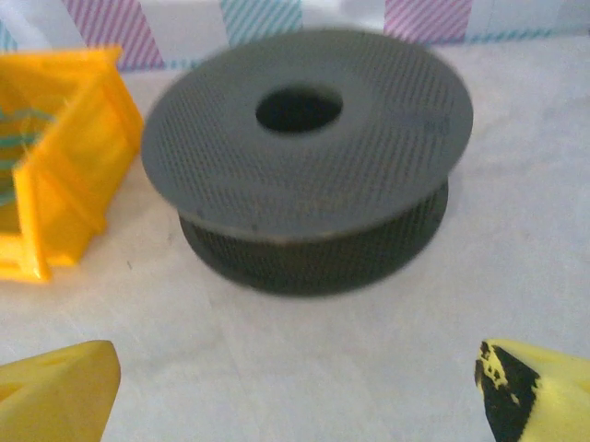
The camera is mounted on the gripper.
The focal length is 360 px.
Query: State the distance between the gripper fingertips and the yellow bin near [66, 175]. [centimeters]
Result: 20.5cm
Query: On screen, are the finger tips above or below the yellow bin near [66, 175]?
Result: below
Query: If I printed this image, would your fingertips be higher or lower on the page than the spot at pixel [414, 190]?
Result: lower
